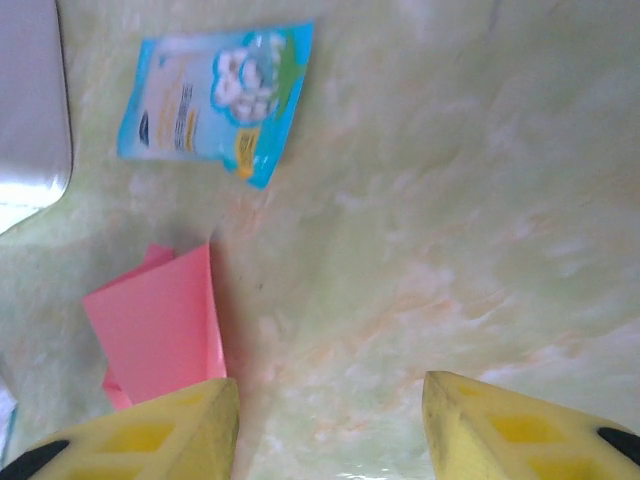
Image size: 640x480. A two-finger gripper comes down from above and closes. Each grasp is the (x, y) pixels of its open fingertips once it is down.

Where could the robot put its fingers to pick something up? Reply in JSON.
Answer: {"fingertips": [[133, 262], [161, 408]]}

